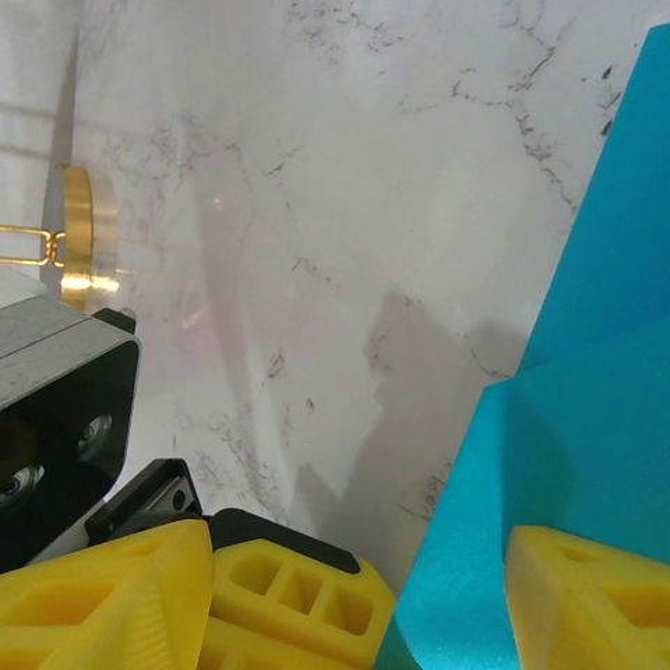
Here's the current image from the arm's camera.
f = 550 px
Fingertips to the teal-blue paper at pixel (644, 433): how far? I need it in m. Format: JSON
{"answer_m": 0.049}
